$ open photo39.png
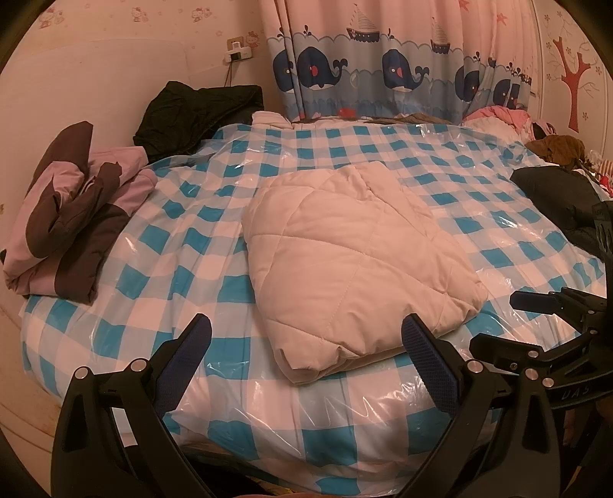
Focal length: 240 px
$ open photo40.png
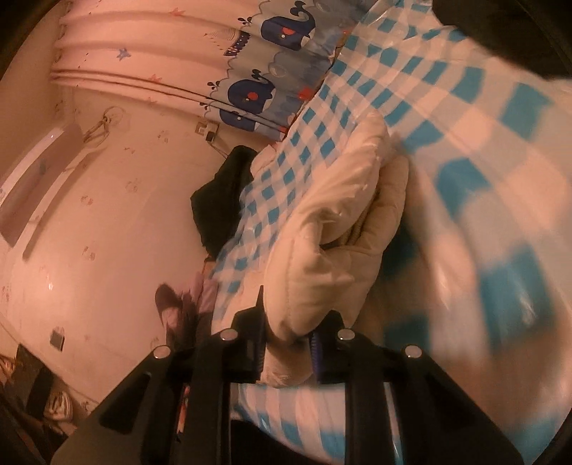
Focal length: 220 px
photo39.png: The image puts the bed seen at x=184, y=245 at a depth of 397mm.
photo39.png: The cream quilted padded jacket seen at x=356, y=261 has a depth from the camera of 239mm.
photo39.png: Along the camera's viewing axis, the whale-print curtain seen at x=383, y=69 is 795mm out.
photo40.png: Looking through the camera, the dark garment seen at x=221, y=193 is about 1048mm away.
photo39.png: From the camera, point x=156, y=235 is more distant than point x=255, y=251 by 88mm.
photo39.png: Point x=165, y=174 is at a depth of 516mm.
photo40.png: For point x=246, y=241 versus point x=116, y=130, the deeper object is point x=116, y=130.
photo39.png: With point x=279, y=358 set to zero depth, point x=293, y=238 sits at 67mm.
